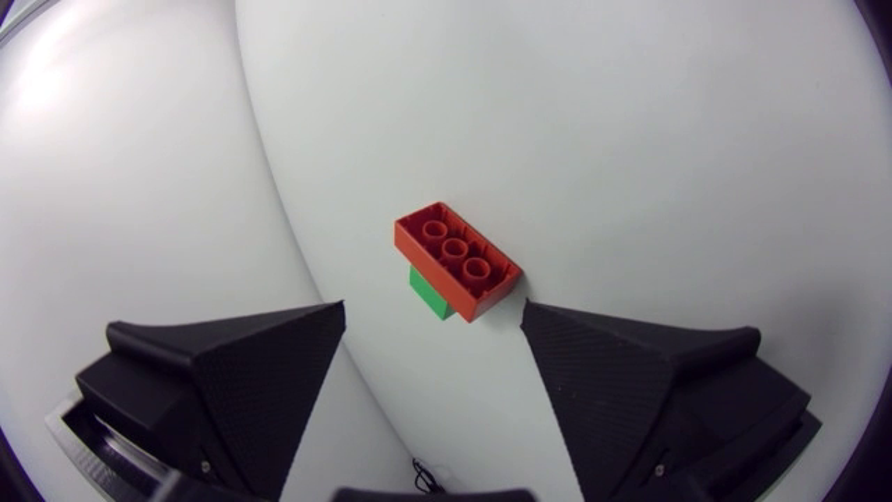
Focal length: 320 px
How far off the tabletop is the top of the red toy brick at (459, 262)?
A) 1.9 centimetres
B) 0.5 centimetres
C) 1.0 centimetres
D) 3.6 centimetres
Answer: D
